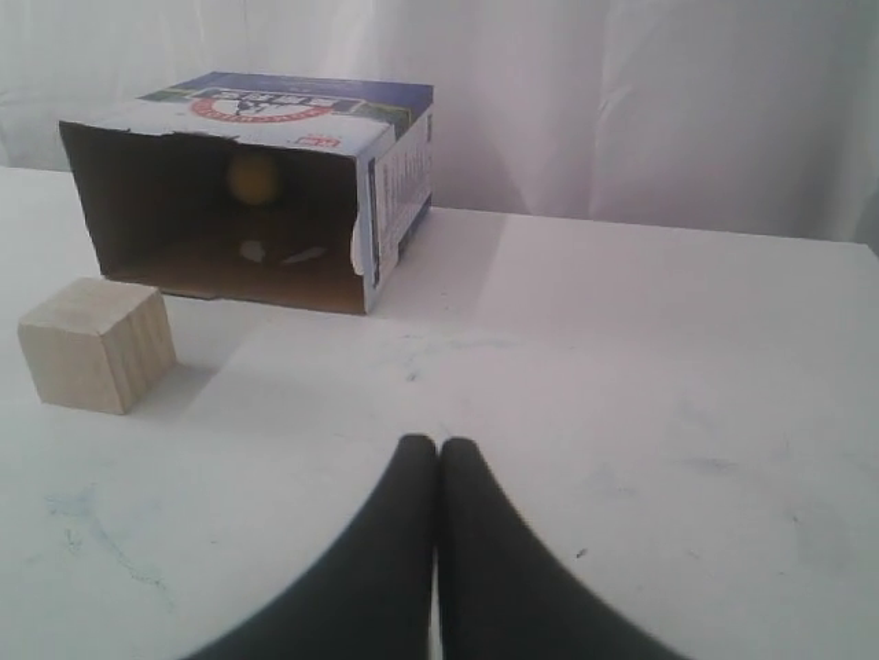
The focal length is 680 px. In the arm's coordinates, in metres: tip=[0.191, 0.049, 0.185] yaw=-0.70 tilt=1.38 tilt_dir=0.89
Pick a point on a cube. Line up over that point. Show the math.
Cube: at (96, 343)
Spot straight below the gripper: below the image
Error right in the image ≈ -0.206 m
Error up in the image ≈ 0.248 m
Image right, in the arm's axes = (cos(yaw), sin(yaw)) = (cos(-0.70), sin(-0.70)) = (0.765, -0.644)
Image up, in the arm's axes = (-sin(yaw), cos(yaw)) = (0.644, 0.765)
Move = error right · image right + error up · image up = -0.206 · (0.765, -0.644) + 0.248 · (0.644, 0.765) = (0.002, 0.322) m
New position = tip + move = (0.191, 0.049) + (0.002, 0.322) = (0.193, 0.371) m
Distance to move = √(0.002² + 0.322²) = 0.322 m
Lined up before moving (within 0.02 m)? 0.322 ≥ 0.02, so no
